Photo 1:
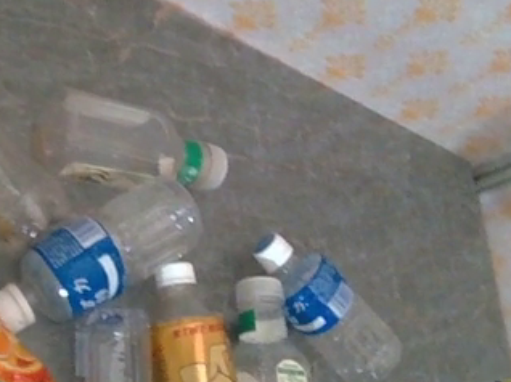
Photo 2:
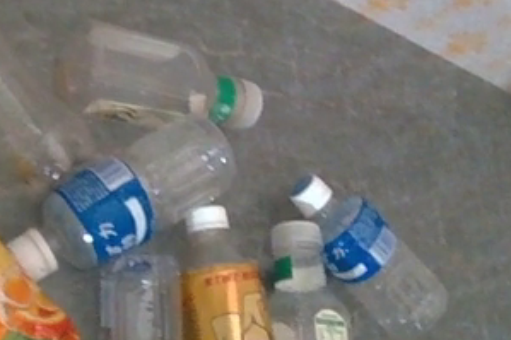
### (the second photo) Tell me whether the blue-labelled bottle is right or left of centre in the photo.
Right.

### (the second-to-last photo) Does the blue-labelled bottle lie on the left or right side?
Right.

